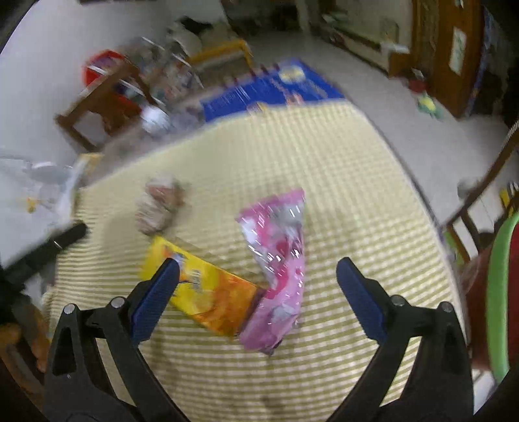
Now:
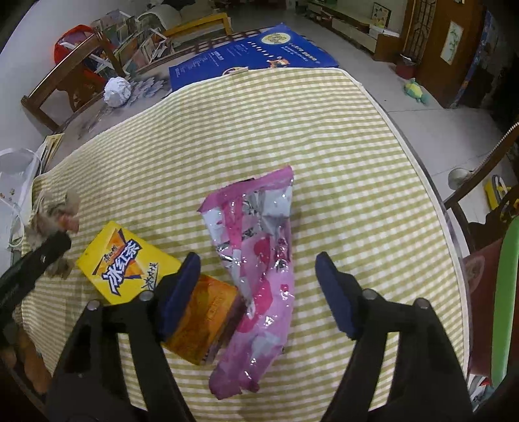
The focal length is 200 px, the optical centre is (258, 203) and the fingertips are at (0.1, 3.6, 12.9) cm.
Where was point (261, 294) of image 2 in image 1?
[281, 278]
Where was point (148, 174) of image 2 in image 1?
[189, 194]
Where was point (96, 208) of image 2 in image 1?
[143, 224]
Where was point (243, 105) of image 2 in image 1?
[268, 139]
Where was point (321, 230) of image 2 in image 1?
[327, 234]
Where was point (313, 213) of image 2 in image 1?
[321, 222]
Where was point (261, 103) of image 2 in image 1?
[282, 137]
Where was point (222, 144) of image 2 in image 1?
[251, 169]
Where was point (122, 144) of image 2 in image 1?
[164, 169]
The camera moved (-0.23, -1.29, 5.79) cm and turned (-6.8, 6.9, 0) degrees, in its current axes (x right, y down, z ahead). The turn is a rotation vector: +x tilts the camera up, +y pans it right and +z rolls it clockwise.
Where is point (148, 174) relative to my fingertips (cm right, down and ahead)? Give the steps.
In image 1: (189, 194)
Lens distortion: too large to triangulate
Estimated depth ≈ 19.5 cm
Right of the camera ≈ -12.1 cm
Down from the camera ≈ -3.2 cm
From the fingertips = (right, down, depth) − fingertips = (-12.1, -3.2, 19.5) − (0.1, 3.6, 12.9) = (-12.2, -6.8, 6.6) cm
Is that point where the fingertips would close? no
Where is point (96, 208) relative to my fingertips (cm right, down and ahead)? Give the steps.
In image 1: (143, 224)
Lens distortion: too large to triangulate
Estimated depth ≈ 19.0 cm
Right of the camera ≈ -20.4 cm
Down from the camera ≈ 0.7 cm
From the fingertips = (right, down, depth) − fingertips = (-20.4, 0.7, 19.0) − (0.1, 3.6, 12.9) = (-20.5, -2.9, 6.1) cm
Is that point where the fingertips would close? no
